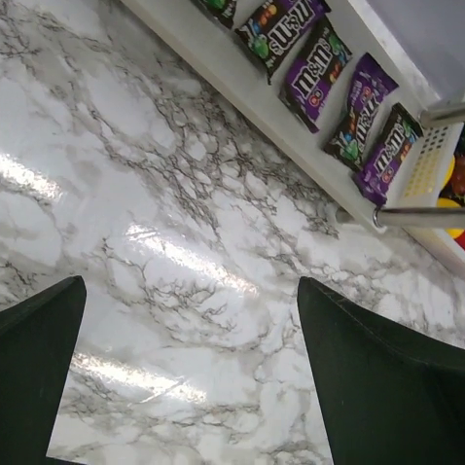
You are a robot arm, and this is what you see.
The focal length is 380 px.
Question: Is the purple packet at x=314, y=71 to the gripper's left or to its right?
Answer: Right.

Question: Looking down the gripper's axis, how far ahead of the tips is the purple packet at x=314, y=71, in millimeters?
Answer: ~318 millimeters.

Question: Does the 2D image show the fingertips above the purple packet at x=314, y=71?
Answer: No.

